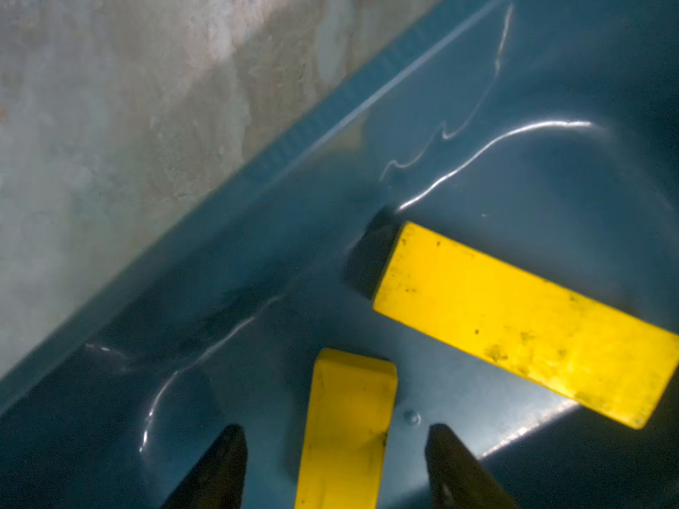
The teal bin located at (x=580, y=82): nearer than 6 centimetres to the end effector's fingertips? No
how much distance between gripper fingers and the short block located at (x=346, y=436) Looks like 8 millimetres.
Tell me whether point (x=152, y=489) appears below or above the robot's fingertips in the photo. In the photo, point (x=152, y=489) is below the robot's fingertips.
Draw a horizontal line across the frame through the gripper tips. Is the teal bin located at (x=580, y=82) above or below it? The teal bin located at (x=580, y=82) appears above the gripper tips in the frame.
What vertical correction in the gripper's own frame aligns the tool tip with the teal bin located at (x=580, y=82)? It's 94 millimetres up.
